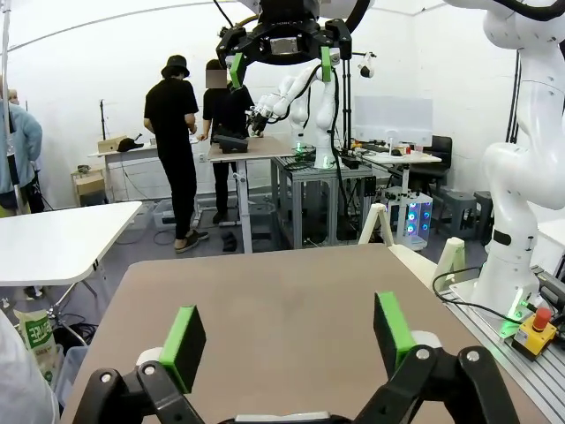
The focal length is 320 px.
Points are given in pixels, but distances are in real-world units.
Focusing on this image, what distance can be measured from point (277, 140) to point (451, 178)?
2248 mm

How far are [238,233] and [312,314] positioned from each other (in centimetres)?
274.6

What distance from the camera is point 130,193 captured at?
3.811m

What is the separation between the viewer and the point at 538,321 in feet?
1.591

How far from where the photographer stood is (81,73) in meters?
3.246

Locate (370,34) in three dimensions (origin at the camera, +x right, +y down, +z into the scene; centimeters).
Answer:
(114.2, -245.5, 367.5)

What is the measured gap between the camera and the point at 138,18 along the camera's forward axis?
317.2 cm

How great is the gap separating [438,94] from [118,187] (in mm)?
4240

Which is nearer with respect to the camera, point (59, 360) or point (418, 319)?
point (418, 319)

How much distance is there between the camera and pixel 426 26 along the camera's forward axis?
3.408 m

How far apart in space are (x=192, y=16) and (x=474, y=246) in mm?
4088

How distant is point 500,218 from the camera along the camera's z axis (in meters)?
0.595

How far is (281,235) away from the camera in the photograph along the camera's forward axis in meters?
2.477

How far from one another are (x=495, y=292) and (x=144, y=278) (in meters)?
0.781

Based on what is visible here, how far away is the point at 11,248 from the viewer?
0.737m

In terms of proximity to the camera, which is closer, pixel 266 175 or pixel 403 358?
pixel 403 358

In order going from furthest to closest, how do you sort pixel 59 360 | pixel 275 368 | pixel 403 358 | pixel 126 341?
1. pixel 59 360
2. pixel 126 341
3. pixel 275 368
4. pixel 403 358

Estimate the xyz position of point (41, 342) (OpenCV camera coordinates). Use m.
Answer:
(-1.175, 0.593, 1.143)

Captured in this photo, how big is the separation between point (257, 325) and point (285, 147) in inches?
81.15

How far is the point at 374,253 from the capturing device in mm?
713

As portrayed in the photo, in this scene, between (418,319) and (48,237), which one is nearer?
(418,319)

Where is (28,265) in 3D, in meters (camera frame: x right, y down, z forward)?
(-0.674, 0.121, 0.645)

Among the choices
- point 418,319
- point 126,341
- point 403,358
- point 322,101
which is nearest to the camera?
point 403,358
